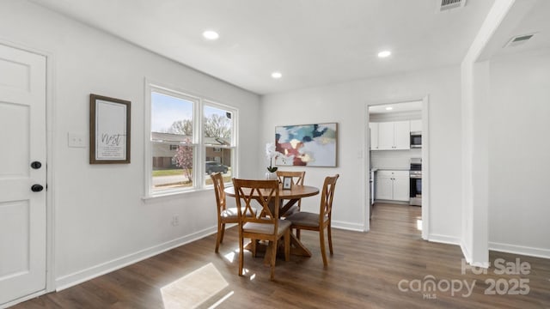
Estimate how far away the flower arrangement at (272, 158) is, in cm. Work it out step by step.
Opposite edges: (270, 142), (273, 173)
True size ≈ 39.3 cm
Size in pixels = sqrt((273 - 270)^2 + (173 - 142)^2) = 31 px
Focal length ≈ 270 px
Depth = focal length * true size / size in pixels = 270 * 39.3 / 31 = 342.3 cm
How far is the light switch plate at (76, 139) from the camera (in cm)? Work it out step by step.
Opposite edges: (67, 139), (86, 139)
True size ≈ 18.0 cm
Size in pixels = 86 - 67 = 19 px
Depth = focal length * true size / size in pixels = 270 * 18.0 / 19 = 255.8 cm
